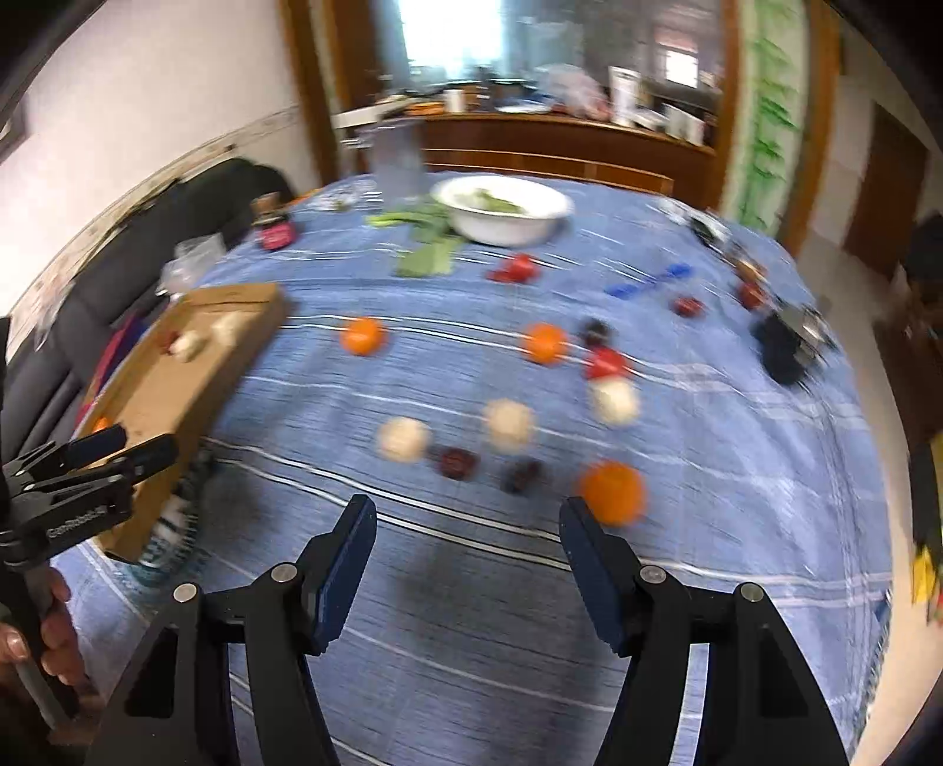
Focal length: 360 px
> Any idea how wide the white chunk at pixel [401, 437] is?
3 centimetres
> Work out how far the orange at pixel [610, 488] is from the white chunk at pixel [401, 437].
13 centimetres
> Between the white bowl at pixel [545, 205] and the white chunk at pixel [401, 437], which is further from where the shot was taken?
The white bowl
> the depth at the orange at pixel [610, 488]?
18 centimetres
